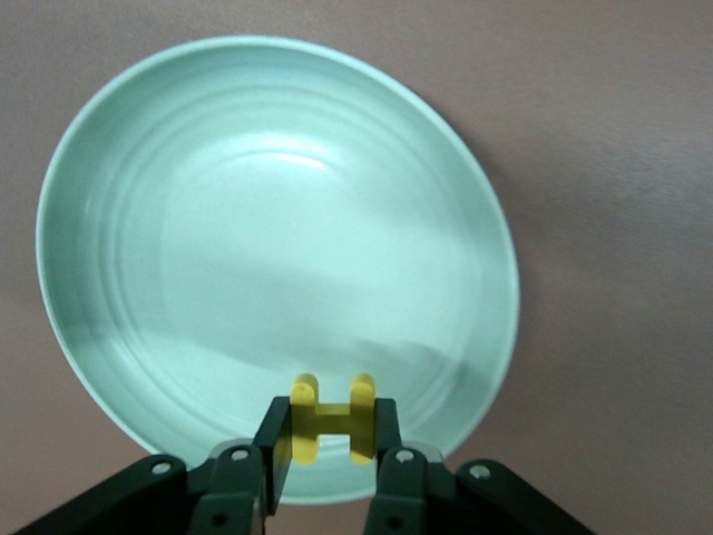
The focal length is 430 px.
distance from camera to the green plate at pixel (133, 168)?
18.2 cm
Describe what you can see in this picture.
A black two-fingered gripper holds a small yellow H-shaped piece over a round pale green plate on a plain brownish surface.
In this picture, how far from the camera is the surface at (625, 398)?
19.7 cm
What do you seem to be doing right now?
I seem to be either placing a small yellow piece on the plate or picking it up from there.
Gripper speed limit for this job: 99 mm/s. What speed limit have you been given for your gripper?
My gripper speed limit is 99 mm/s.
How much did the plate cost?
I can't tell the plate's price from a photo.
